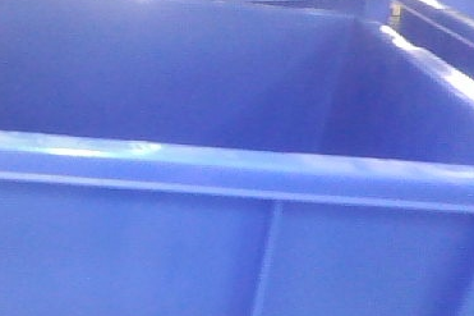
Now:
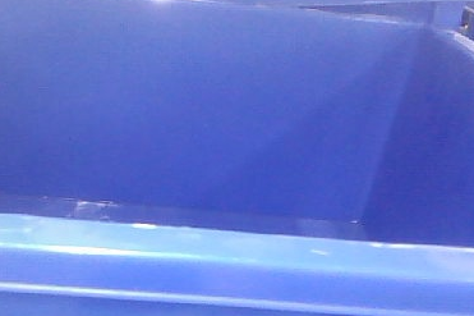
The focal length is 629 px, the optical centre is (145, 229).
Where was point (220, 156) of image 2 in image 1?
[187, 129]
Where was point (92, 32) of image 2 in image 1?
[78, 21]
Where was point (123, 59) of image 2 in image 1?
[104, 44]
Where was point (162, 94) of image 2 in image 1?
[138, 74]
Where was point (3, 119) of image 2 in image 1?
[1, 96]
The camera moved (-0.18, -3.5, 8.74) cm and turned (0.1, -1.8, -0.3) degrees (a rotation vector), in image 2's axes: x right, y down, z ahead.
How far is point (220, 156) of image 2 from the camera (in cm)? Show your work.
Match in image 1: (187, 129)
Lens distortion: small
With the camera's turn undone = (187, 129) rotated by (-0.1, 1.8, 0.3) degrees = (207, 130)
Disparity in y = 130 - 156 = -26 px
Pixels from centre = 130 - 229 = -99 px
Depth = (focal length · move down - pixels from centre · move ahead) / disparity = (629 · (-3.5) - (-99) · 8.74) / (-26) = (-2201.5 - (-865.26)) / (-26) = -1336.24 / (-26) = 51.4 cm
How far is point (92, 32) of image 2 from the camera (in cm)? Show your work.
Match in image 1: (78, 21)
Lens distortion: small
With the camera's turn undone = (78, 21) rotated by (-0.1, 1.8, 0.3) degrees = (99, 23)
Disparity in y = 23 - 32 = -9 px, too small to triangulate
Depth by eye ≈ 46.4 cm
